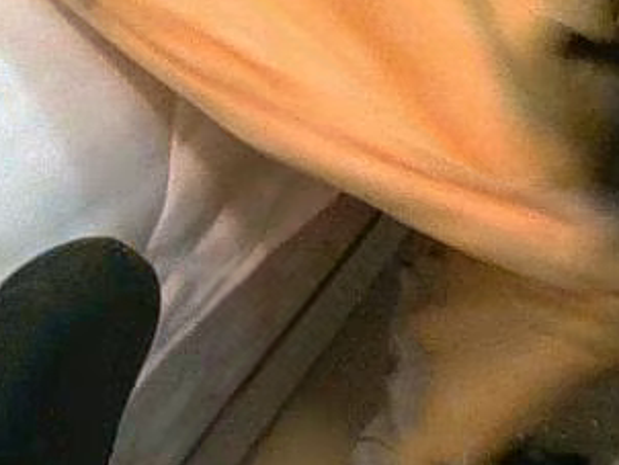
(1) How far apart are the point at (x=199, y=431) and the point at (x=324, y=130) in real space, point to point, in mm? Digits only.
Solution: 295
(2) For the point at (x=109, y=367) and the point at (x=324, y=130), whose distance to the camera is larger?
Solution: point at (x=324, y=130)
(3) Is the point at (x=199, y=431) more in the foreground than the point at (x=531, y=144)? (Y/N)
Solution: N
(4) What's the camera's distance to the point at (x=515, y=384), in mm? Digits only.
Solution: 397
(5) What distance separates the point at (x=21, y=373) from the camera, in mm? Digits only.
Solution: 71
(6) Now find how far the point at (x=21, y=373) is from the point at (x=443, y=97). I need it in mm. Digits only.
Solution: 215
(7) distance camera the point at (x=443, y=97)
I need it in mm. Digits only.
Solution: 267
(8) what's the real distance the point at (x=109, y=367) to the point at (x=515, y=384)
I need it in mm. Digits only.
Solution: 337
